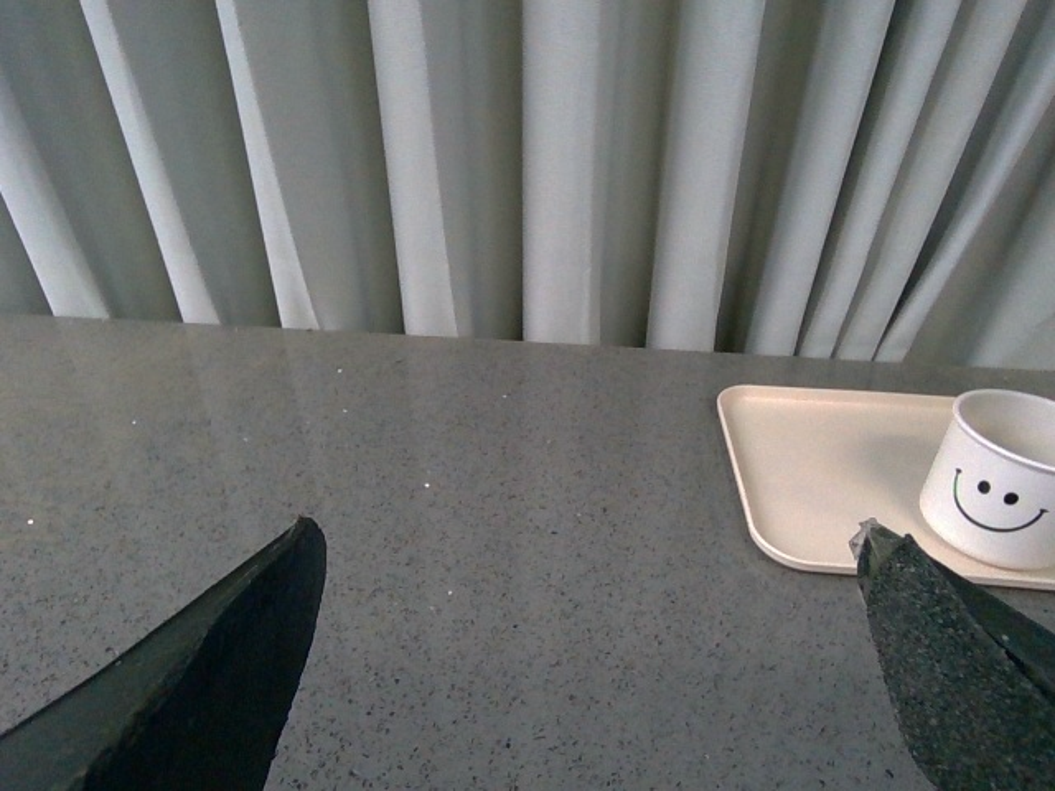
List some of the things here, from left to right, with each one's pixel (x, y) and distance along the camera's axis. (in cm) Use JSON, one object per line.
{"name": "beige tray", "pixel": [810, 467], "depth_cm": 51.5}
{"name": "gray curtain", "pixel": [816, 178], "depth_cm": 56.8}
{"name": "white smiley face mug", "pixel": [988, 490], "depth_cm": 39.9}

